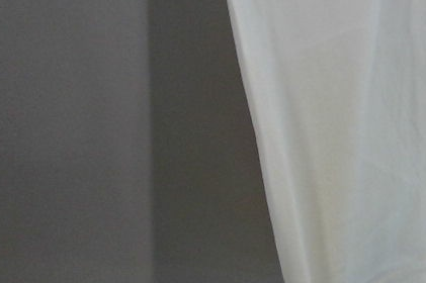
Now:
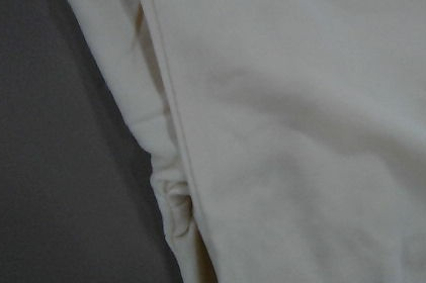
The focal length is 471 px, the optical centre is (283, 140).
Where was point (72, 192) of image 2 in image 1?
out of view
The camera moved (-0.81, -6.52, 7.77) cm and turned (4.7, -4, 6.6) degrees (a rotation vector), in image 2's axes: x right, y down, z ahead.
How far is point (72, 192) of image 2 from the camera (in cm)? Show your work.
Match in image 1: out of view, so can't triangulate
Estimated depth ≈ 16.0 cm
